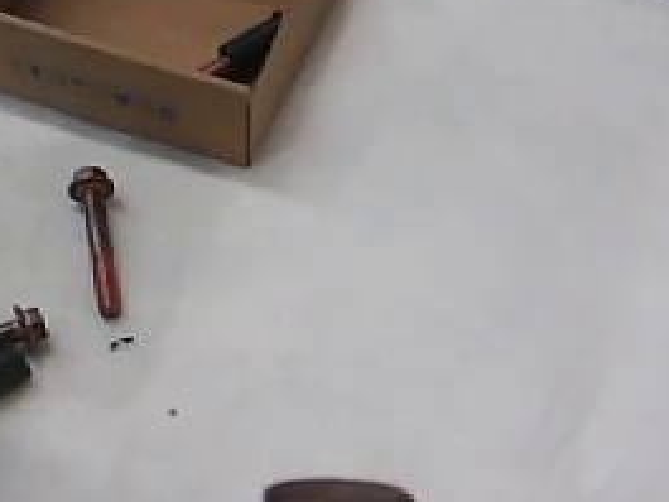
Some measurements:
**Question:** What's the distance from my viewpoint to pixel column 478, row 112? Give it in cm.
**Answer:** About 59 cm.

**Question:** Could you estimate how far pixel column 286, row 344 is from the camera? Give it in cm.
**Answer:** It's roughly 51 cm from the lens.

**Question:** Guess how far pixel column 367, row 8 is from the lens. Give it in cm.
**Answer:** I'd estimate 63 cm.

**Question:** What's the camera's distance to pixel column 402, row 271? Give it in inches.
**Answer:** Close to 21 in.

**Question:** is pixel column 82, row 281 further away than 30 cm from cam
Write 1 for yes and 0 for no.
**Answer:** 1

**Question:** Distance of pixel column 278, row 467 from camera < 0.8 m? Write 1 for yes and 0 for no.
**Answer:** 1

